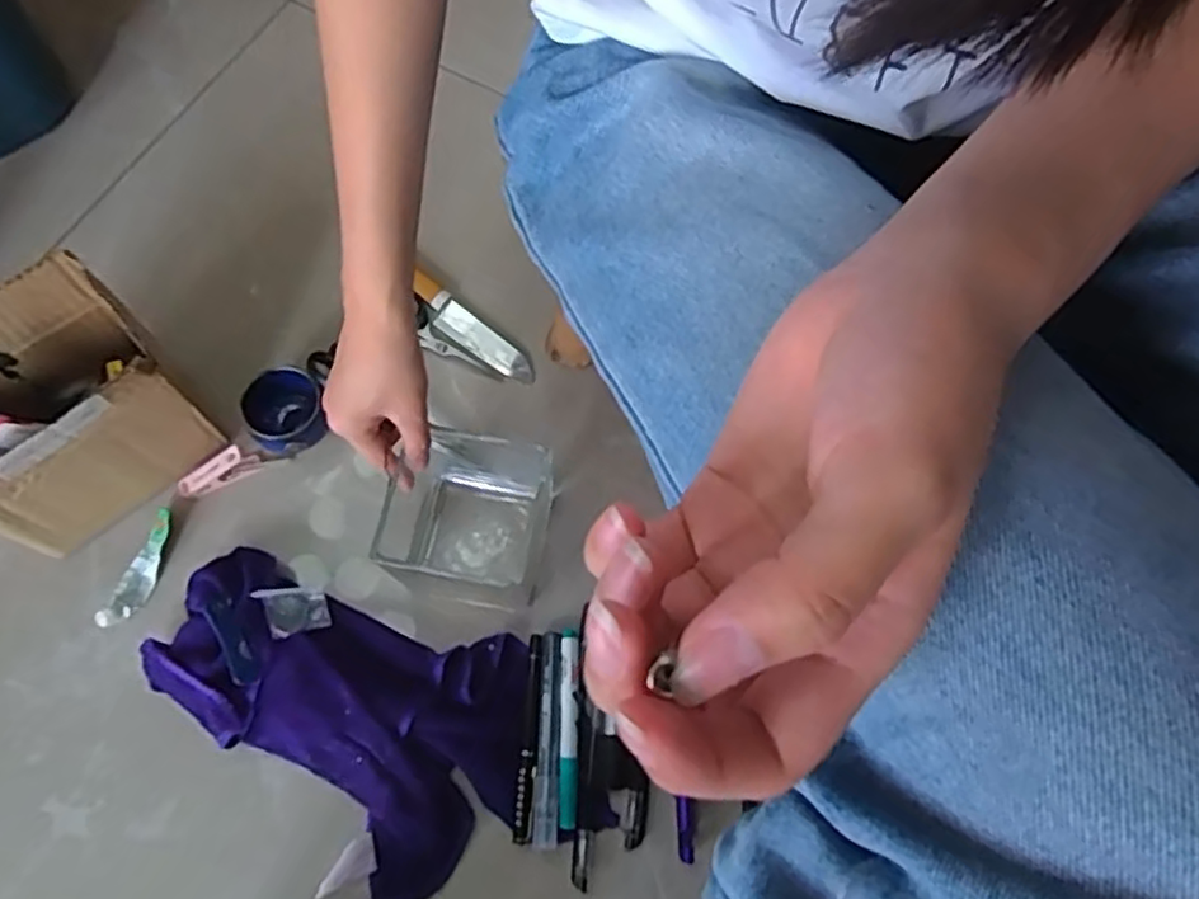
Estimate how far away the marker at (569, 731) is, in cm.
54.9
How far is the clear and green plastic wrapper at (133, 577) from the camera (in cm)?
58.8
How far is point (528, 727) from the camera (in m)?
0.545
